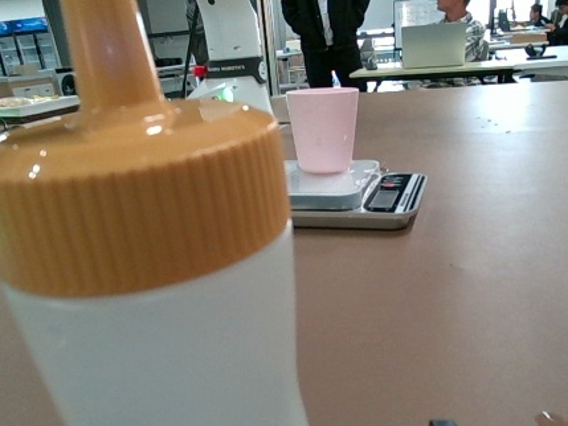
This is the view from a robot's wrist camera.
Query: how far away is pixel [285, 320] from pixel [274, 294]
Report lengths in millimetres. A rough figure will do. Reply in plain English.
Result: The direct distance between pixel [274, 294] and pixel [285, 320] works out to 9 mm.
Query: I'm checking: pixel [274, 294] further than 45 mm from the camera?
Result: Yes.
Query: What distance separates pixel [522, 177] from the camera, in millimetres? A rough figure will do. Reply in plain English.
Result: Pixel [522, 177] has a depth from the camera of 598 mm.
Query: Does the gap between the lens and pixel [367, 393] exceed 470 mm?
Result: No.
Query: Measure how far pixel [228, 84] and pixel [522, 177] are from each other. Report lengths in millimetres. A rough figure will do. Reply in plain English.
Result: As the crow flies, pixel [228, 84] to pixel [522, 177] is 652 mm.
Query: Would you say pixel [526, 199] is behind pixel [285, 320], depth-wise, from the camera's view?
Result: Yes.
